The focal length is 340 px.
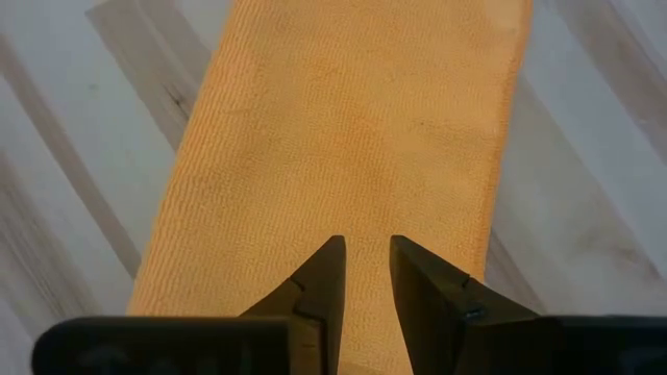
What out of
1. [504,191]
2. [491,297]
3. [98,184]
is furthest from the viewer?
[504,191]

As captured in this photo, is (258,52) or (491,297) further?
(258,52)

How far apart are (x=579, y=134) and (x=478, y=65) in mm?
70

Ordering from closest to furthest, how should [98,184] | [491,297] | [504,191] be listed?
[491,297] < [98,184] < [504,191]

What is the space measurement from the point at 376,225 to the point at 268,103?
7.8 cm

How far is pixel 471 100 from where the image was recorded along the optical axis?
0.589ft

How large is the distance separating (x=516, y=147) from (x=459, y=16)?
7.8 cm

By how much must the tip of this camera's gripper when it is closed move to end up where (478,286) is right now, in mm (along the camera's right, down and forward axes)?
(20, 2, -39)

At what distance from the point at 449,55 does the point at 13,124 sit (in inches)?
8.30

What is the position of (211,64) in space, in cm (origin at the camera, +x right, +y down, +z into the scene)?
(-5.9, -5.9, 16.0)

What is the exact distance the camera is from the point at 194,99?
0.161 meters

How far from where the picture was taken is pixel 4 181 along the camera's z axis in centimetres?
14.5

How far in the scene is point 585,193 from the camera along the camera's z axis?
7.24 inches

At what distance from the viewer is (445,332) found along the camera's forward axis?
0.069 meters

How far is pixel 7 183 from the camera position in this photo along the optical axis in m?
0.145

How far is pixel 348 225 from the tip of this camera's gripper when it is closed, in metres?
0.050

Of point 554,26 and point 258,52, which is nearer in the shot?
point 258,52

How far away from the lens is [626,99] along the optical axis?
19.5 centimetres

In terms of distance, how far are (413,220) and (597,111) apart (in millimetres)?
130

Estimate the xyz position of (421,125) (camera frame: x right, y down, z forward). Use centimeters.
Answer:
(4.4, -3.2, 17.2)

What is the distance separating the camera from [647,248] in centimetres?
18.5

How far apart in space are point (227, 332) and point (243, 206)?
123 mm

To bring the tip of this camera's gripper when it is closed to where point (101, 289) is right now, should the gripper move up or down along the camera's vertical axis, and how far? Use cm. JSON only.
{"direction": "down", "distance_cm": 2.5}

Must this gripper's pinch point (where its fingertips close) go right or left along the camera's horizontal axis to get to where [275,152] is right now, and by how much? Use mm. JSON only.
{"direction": "left", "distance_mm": 38}

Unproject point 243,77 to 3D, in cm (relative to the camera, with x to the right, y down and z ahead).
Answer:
(-4.4, -5.4, 16.3)

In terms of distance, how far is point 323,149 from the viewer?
0.163 metres

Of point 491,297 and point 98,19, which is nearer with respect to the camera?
point 491,297
